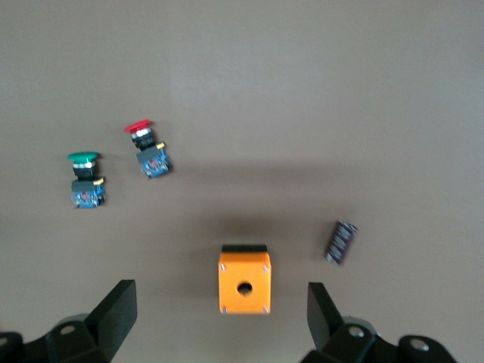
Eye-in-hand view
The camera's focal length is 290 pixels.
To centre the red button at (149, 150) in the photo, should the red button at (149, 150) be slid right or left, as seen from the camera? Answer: Right.
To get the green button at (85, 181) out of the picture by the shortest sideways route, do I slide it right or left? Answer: Left.
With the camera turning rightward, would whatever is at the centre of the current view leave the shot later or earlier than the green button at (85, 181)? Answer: Later.
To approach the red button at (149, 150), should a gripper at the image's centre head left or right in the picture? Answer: Left.
